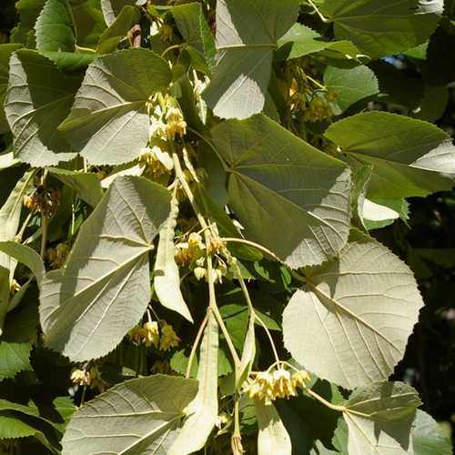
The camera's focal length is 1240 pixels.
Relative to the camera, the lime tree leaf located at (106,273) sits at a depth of 0.633 metres.
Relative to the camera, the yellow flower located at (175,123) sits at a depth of 0.647 metres.
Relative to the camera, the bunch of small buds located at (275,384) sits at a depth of 0.617 metres.
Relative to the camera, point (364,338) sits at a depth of 0.658 metres.
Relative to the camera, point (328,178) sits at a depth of 0.646 metres.
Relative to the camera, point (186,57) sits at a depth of 0.685 metres.
